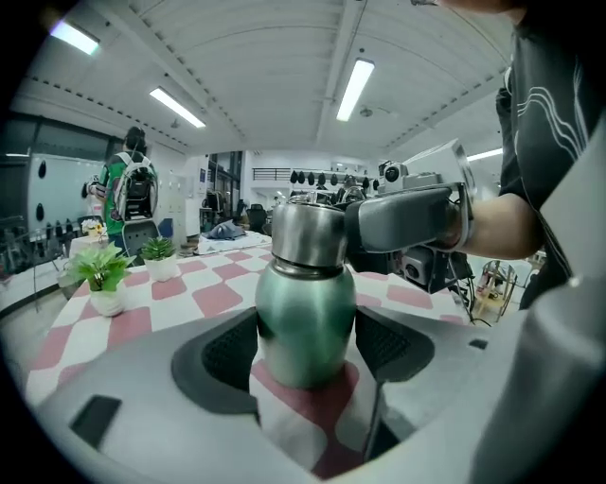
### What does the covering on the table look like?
The table is covered with a pink and white checked cloth.

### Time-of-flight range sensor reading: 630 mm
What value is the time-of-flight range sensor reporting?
The time-of-flight range sensor is reporting 630 mm.

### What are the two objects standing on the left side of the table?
They are small green leafy plants in white pots.

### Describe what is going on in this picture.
A gripper holds a rounded green bottle with a metallic top over a checked tablecloth, while another dark gripper, with a person's arm behind it, is at the bottle's top. Two small potted plants stand on the left side of the table. Behind them is a large lit room with a person in green wearing a backpack.

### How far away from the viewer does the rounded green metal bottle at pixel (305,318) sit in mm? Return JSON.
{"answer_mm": 65}

